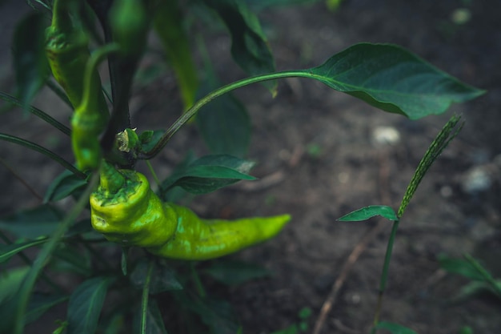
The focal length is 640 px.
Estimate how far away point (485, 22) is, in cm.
59.5
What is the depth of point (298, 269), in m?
0.446
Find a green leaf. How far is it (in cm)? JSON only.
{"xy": [392, 80], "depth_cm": 34.9}
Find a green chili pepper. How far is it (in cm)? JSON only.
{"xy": [169, 222], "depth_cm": 33.1}
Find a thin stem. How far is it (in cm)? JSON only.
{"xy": [214, 96], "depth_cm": 32.7}
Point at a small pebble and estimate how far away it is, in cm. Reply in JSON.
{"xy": [476, 180], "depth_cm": 47.6}
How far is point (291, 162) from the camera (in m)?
0.530
